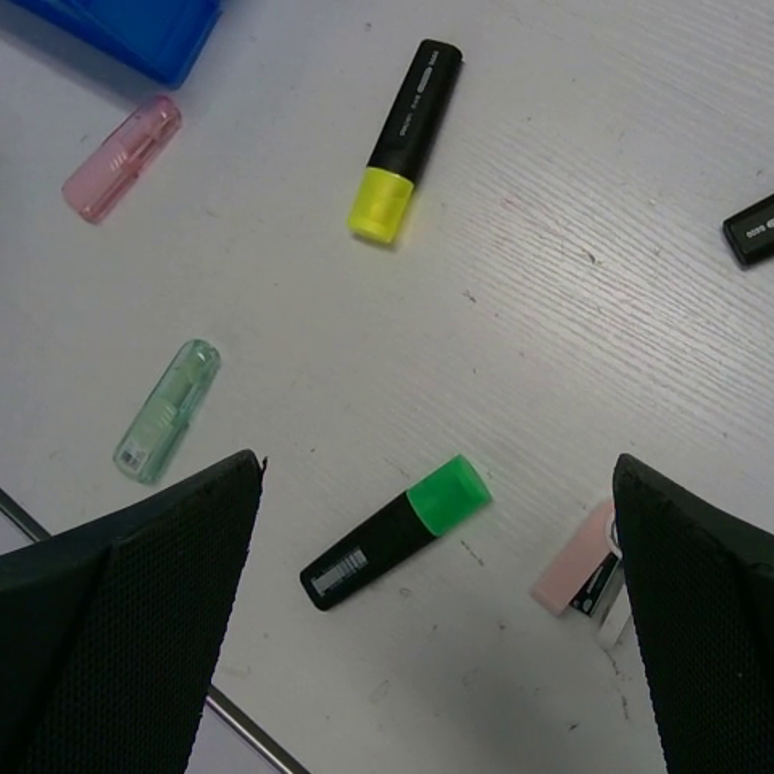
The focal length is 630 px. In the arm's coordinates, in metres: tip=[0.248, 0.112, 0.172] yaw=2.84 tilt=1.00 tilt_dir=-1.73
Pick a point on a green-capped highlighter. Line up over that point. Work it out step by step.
Green-capped highlighter: at (397, 532)
Spot straight below the gripper: (525, 463)
Error right in the image: about -0.060 m
Error up in the image: about -0.033 m
Image right, in the arm's axes = (cos(yaw), sin(yaw)) = (cos(2.84), sin(2.84)) = (-0.955, 0.297)
Image up, in the arm's axes = (-sin(yaw), cos(yaw)) = (-0.297, -0.955)
Move = error right * image right + error up * image up = -0.060 * (-0.955, 0.297) + (-0.033) * (-0.297, -0.955) = (0.067, 0.014) m
Goal = tip + move = (0.248, 0.112) + (0.067, 0.014) = (0.315, 0.126) m
Length of the move = sqrt(0.067^2 + 0.014^2) = 0.068 m
Lined up before moving (within 0.02 m)? 0.068 >= 0.02, so no
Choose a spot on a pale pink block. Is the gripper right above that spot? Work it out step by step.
Pale pink block: at (578, 561)
Spot straight below the gripper: (525, 463)
Error right in the image: about 0.026 m
Error up in the image: about -0.042 m
Image right, in the arm's axes = (cos(yaw), sin(yaw)) = (cos(2.84), sin(2.84)) = (-0.955, 0.297)
Image up, in the arm's axes = (-sin(yaw), cos(yaw)) = (-0.297, -0.955)
Move = error right * image right + error up * image up = 0.026 * (-0.955, 0.297) + (-0.042) * (-0.297, -0.955) = (-0.012, 0.048) m
Goal = tip + move = (0.248, 0.112) + (-0.012, 0.048) = (0.236, 0.160) m
Length of the move = sqrt((-0.012)^2 + 0.048^2) = 0.049 m
Lined up (within 0.02 m)? 0.049 >= 0.02, so no
